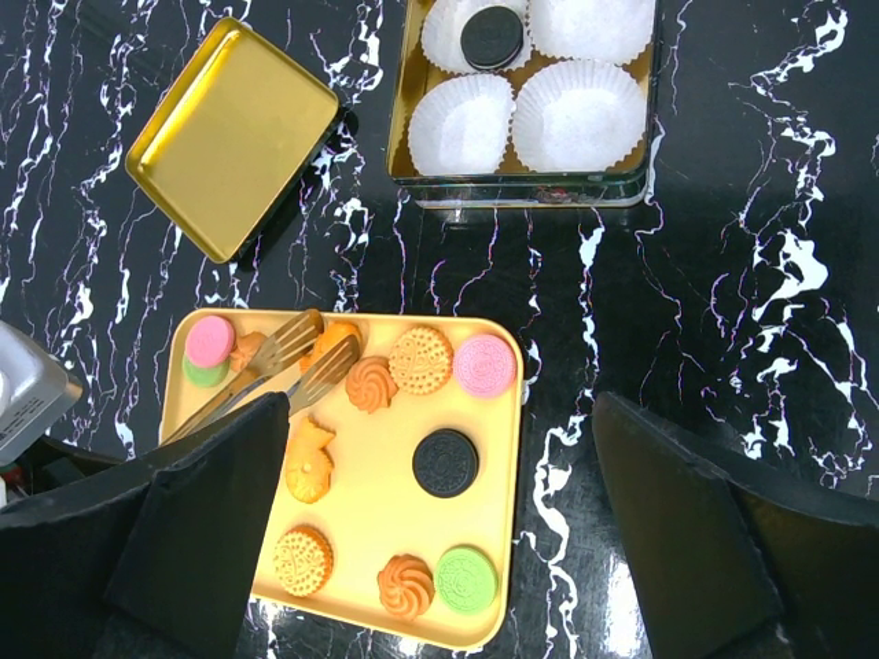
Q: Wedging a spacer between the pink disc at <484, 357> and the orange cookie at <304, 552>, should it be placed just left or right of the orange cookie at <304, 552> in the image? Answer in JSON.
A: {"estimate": "right"}
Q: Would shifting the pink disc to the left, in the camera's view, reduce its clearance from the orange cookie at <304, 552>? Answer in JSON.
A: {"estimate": "yes"}
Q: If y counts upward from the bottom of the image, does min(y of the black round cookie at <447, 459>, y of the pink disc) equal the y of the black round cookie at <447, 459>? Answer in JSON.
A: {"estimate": "yes"}
